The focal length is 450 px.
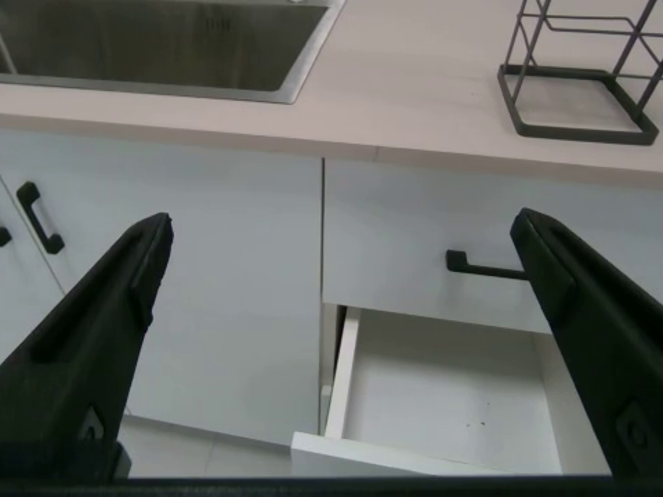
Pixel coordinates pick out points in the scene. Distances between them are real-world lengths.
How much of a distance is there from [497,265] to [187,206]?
335 millimetres

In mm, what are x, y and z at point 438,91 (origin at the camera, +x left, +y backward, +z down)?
(-111, -479, -164)

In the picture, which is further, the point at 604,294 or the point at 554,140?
the point at 554,140

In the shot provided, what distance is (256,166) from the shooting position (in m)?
0.433

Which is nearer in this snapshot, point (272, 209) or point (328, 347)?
point (272, 209)

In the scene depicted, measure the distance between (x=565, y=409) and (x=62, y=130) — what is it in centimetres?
67.6

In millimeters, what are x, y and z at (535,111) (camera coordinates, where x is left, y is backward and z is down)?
(-194, -440, -132)

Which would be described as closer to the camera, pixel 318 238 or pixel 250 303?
pixel 318 238

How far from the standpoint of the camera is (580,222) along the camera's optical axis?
42.9 cm

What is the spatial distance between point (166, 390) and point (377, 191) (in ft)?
1.775

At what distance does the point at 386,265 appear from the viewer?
1.630ft

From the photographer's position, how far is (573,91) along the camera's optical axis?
47.5cm

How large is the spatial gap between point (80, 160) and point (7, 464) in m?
0.469

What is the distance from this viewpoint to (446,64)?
0.538m

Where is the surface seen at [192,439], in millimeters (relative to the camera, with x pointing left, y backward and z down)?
(280, -888, 384)

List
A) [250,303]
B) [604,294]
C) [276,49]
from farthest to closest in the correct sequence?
1. [276,49]
2. [250,303]
3. [604,294]

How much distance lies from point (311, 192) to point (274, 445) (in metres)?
0.634

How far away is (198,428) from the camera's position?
32.49 inches

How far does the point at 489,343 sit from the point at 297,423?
1.113 feet

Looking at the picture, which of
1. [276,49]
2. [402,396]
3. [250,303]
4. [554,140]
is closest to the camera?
[554,140]

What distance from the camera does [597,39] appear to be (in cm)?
63.1

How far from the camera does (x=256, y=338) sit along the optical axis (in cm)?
61.7

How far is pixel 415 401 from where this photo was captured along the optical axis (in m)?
0.646
